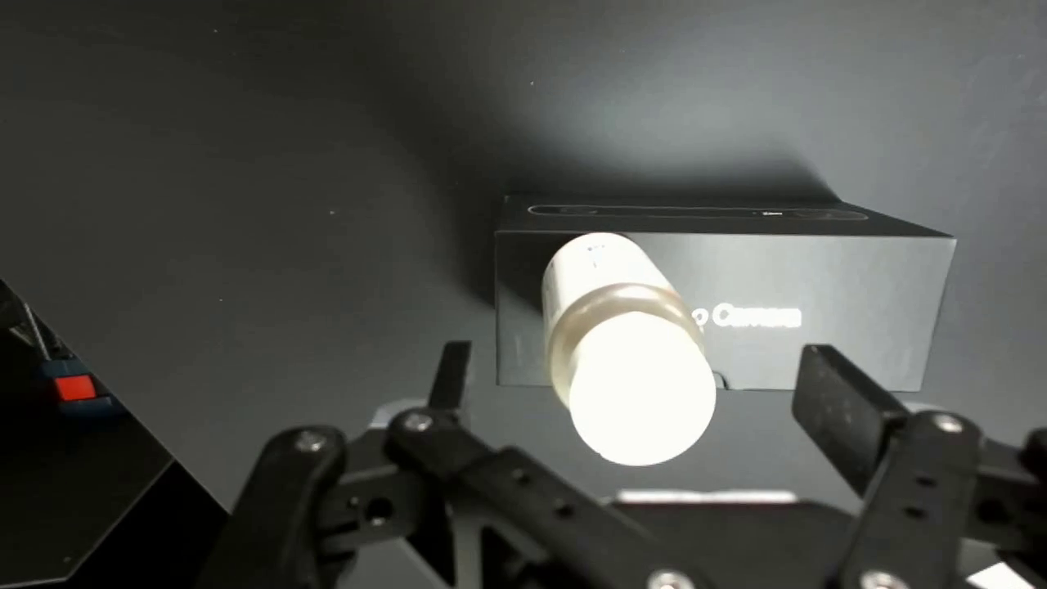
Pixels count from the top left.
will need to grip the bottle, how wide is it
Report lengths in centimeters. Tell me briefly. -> That'd be about 4.9 centimetres.
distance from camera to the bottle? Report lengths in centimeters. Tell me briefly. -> It's about 16.2 centimetres away.
